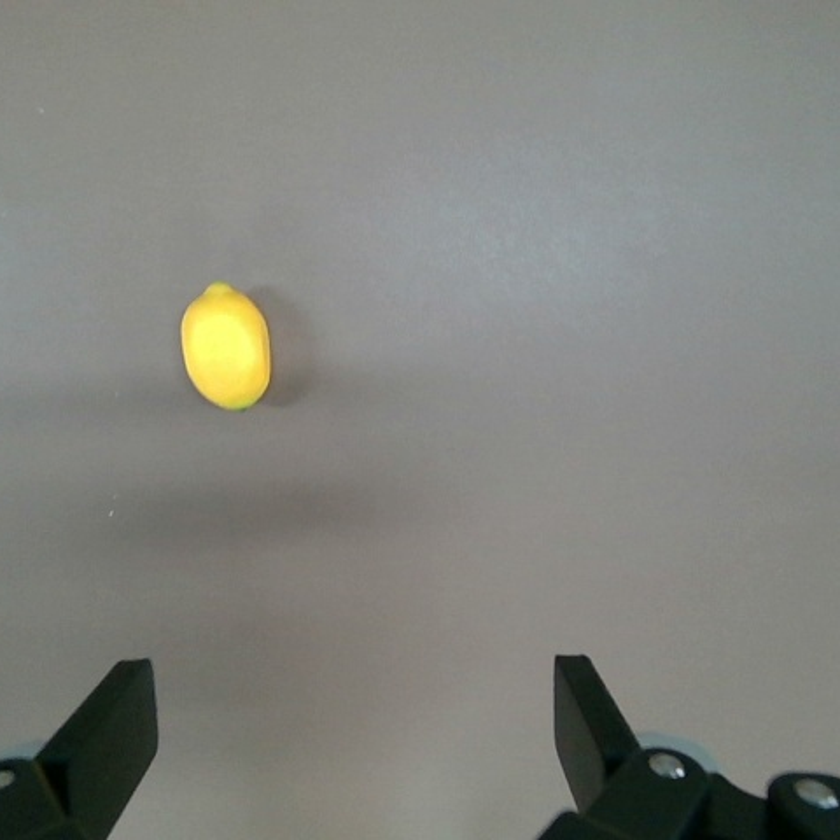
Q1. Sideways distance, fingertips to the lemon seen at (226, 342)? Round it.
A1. I'd say 11cm to the left.

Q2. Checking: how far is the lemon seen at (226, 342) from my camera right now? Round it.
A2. 47cm, roughly.

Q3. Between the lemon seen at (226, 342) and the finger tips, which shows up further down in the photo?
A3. In the photo, the finger tips appear further down.

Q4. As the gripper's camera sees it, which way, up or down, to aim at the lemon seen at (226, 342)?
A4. Up in the wrist-cam view.

